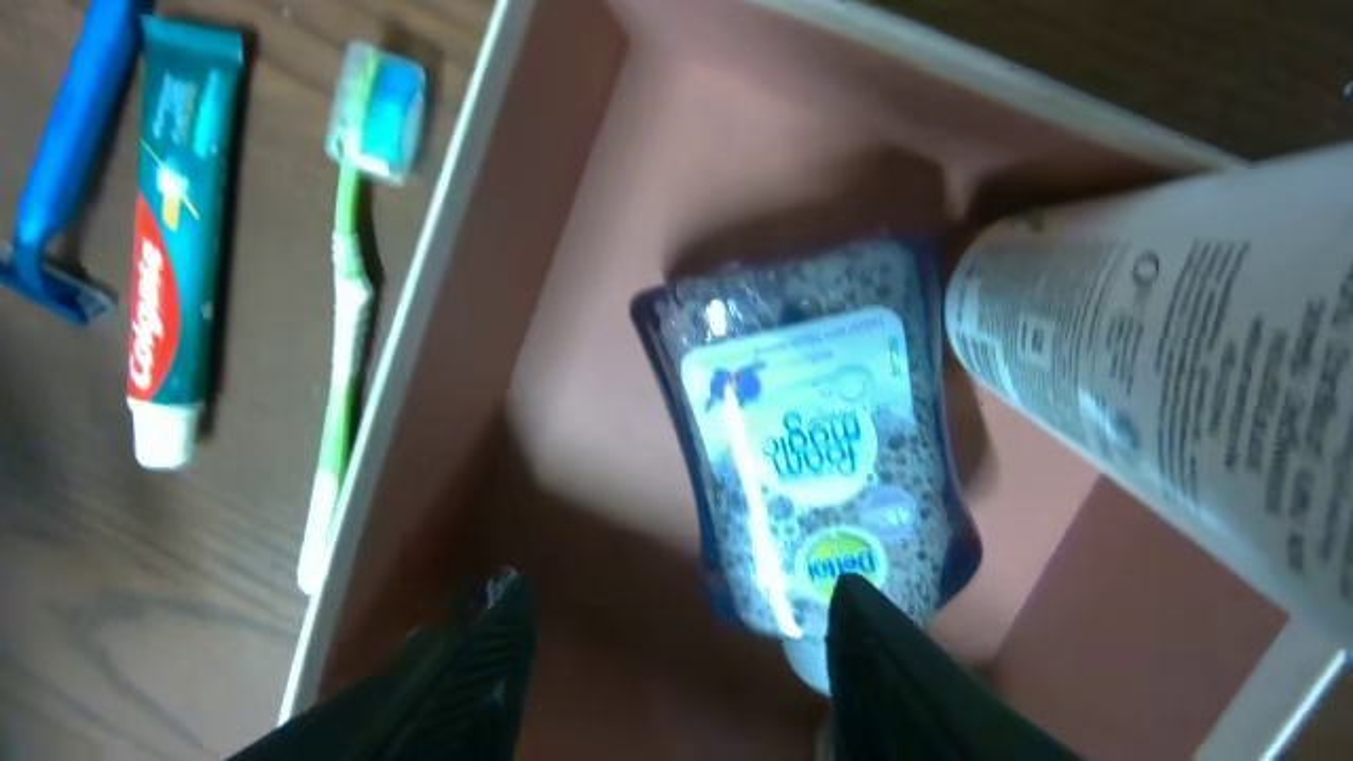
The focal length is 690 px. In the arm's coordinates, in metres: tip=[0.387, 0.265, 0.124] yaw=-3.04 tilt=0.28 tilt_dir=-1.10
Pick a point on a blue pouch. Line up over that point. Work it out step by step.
Blue pouch: at (814, 457)
Spot straight below the gripper: (705, 454)
Gap right in the image: about 0.027 m
Gap up in the image: about 0.001 m
Image right, in the arm's axes = (cos(yaw), sin(yaw)) = (cos(-3.04), sin(-3.04)) = (-0.995, -0.101)
Image up, in the arm's axes = (-sin(yaw), cos(yaw)) = (0.101, -0.995)
Move = gap right * image right + gap up * image up = 0.027 * (-0.995, -0.101) + 0.001 * (0.101, -0.995) = (-0.027, -0.004) m
Target = tip + move = (0.387, 0.265) + (-0.027, -0.004) = (0.360, 0.261) m
Distance to move = sqrt((-0.027)^2 + (-0.004)^2) = 0.027 m
Lined up to begin with (within 0.02 m)? 0.027 >= 0.02, so no
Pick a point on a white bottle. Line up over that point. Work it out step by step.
White bottle: at (1184, 362)
Spot straight below the gripper: (705, 454)
Gap right in the image: about 0.064 m
Gap up in the image: about 0.038 m
Image right, in the arm's axes = (cos(yaw), sin(yaw)) = (cos(-3.04), sin(-3.04)) = (-0.995, -0.101)
Image up, in the arm's axes = (-sin(yaw), cos(yaw)) = (0.101, -0.995)
Move = gap right * image right + gap up * image up = 0.064 * (-0.995, -0.101) + 0.038 * (0.101, -0.995) = (-0.060, -0.044) m
Target = tip + move = (0.387, 0.265) + (-0.060, -0.044) = (0.327, 0.221) m
Distance to move = sqrt((-0.060)^2 + (-0.044)^2) = 0.074 m
Lined up to begin with (within 0.02 m)? 0.074 >= 0.02, so no
